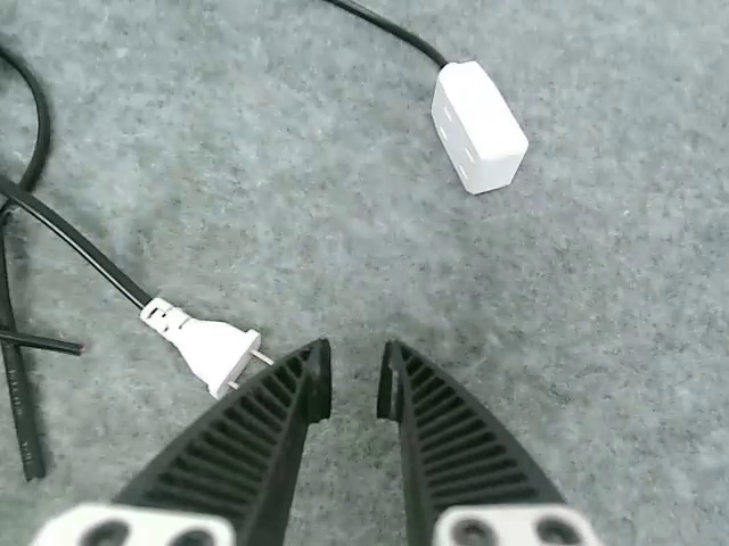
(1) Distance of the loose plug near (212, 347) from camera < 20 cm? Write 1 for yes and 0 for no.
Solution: 1
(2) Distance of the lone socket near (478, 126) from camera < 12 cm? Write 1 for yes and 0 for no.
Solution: 0
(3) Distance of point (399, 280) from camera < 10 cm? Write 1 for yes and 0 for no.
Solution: 0
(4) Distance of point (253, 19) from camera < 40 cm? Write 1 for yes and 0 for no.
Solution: 1
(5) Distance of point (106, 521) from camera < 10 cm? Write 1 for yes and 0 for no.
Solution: 1
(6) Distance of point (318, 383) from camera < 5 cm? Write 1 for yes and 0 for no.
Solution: 0
